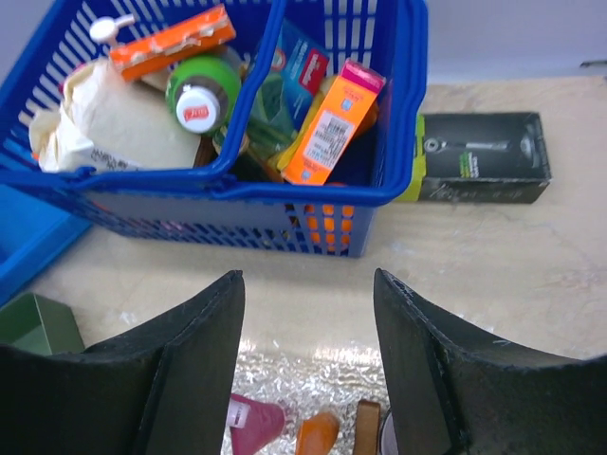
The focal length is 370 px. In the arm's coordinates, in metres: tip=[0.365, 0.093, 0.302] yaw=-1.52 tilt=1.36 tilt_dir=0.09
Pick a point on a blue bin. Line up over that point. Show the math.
Blue bin: pixel (201, 206)
Where the gripper would land: (349, 372)
Error right in the image ≈ -0.117 m
Error up in the image ≈ 0.122 m
Image right, in the arm's axes = (cos(yaw), sin(yaw)) = (cos(-1.52), sin(-1.52)) = (0.051, -0.999)
Image up, in the arm's axes = (-sin(yaw), cos(yaw)) = (0.999, 0.051)
Move = error right × image right + error up × image up = -0.117 × (0.051, -0.999) + 0.122 × (0.999, 0.051) = (0.116, 0.123) m
New position = tip + move = (0.365, 0.093) + (0.116, 0.123) = (0.481, 0.216) m
Distance to move = √(0.116² + 0.123²) = 0.169 m
Lined up already (within 0.02 m)? 0.169 ≥ 0.02, so no
